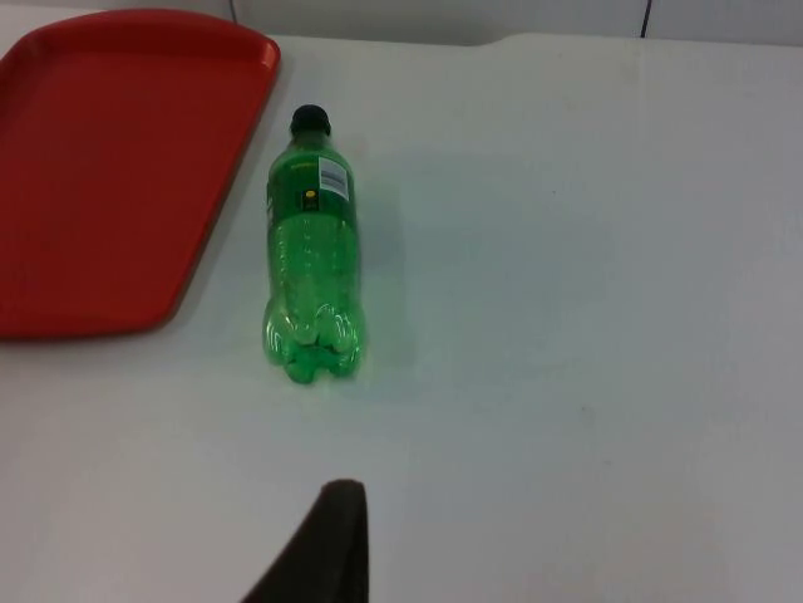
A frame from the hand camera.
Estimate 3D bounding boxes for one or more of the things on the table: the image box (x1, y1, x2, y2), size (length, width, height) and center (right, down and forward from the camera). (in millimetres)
- green plastic bottle: [263, 106, 364, 383]; [232, 61, 61]; [-58, -55, 528] mm

